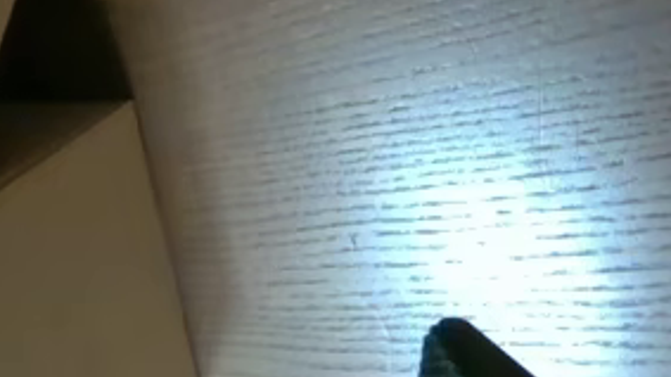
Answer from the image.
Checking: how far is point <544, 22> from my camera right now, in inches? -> about 8.5 in
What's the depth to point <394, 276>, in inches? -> about 10.6 in
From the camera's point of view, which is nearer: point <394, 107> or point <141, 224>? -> point <394, 107>
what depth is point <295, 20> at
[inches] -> about 9.3 in
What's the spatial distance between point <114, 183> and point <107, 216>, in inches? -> about 0.5 in
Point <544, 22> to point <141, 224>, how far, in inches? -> about 6.0 in
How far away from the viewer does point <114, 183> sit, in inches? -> about 10.3 in
